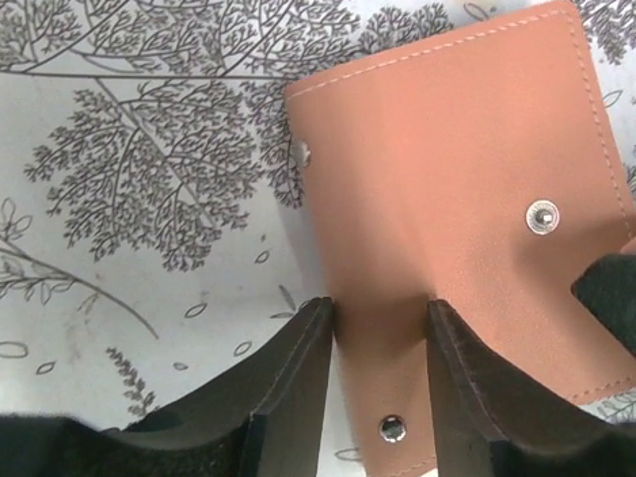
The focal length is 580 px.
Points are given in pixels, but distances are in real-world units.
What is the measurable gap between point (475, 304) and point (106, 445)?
0.393 ft

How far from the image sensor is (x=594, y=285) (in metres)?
0.122

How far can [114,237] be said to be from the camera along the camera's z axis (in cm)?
15.0

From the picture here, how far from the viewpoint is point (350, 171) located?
14.1 centimetres

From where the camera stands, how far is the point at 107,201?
0.149m

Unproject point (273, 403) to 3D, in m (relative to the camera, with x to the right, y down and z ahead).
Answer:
(-0.006, 0.023, 0.082)

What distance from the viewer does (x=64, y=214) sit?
0.484ft

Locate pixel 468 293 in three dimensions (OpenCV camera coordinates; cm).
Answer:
(3.9, 1.4, 14.6)

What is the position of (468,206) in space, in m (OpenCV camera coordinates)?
(0.038, -0.008, 0.143)

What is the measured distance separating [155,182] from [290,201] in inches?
1.32

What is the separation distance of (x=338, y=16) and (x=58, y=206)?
84mm

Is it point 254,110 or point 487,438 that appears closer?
point 487,438

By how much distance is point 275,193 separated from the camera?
0.154 m

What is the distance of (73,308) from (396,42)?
0.349 ft

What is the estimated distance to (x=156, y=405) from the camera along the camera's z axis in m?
0.154

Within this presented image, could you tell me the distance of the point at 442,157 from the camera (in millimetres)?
141

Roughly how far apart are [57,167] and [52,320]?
3.7 cm

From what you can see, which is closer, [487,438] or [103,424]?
[487,438]

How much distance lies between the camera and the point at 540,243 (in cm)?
14.5

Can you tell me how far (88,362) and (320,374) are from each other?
6.2 cm

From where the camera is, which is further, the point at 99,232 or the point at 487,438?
the point at 99,232
